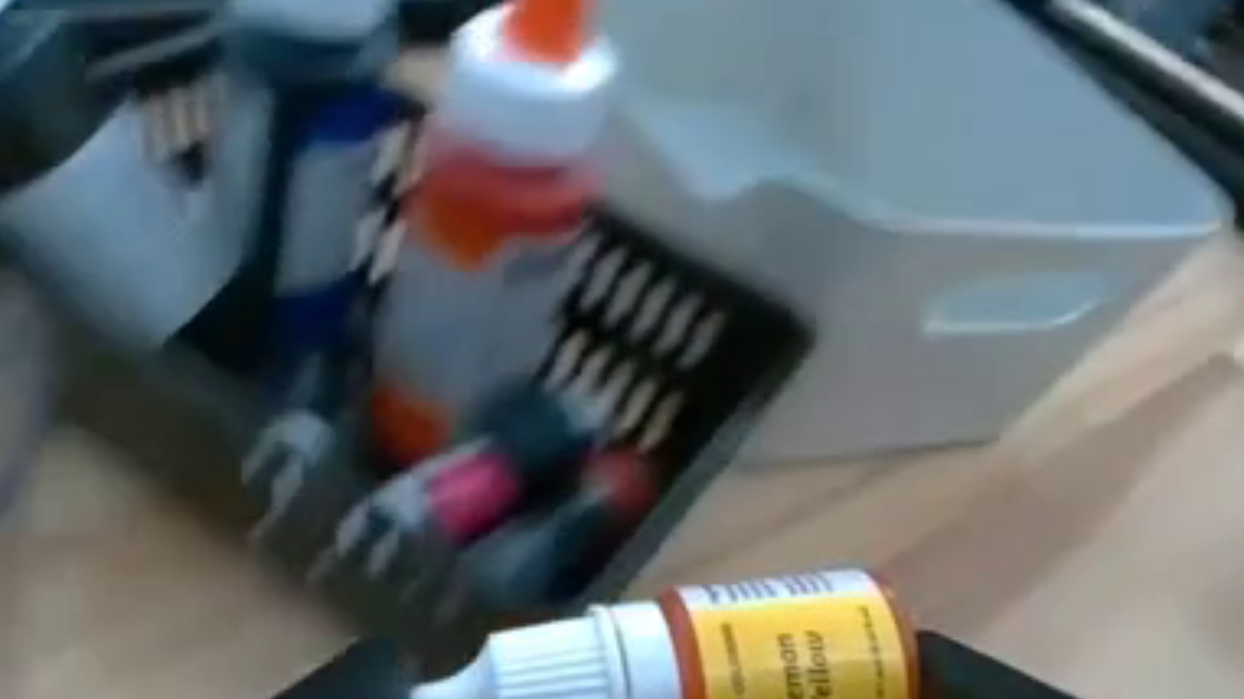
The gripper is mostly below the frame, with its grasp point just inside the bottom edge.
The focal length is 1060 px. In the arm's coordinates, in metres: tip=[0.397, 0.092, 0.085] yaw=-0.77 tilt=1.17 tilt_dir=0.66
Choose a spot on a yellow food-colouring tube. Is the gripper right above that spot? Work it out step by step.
Yellow food-colouring tube: at (703, 684)
Going straight down, the gripper lands at: (661, 686)
Offset right in the picture ≈ -0.001 m
Offset up in the picture ≈ -0.008 m
Picture right, in the arm's axes = (cos(yaw), sin(yaw)) = (cos(-0.77), sin(-0.77)) = (0.718, -0.696)
Picture up, in the arm's axes = (-sin(yaw), cos(yaw)) = (0.696, 0.718)
Move = offset right × picture right + offset up × picture up = -0.001 × (0.718, -0.696) + (-0.008) × (0.696, 0.718) = (-0.006, -0.005) m
Target = tip + move = (0.397, 0.092) + (-0.006, -0.005) = (0.391, 0.087) m
Distance to move = √((-0.006)² + (-0.005)²) = 0.008 m
Lined up (within 0.02 m)? 0.008 < 0.02, so yes
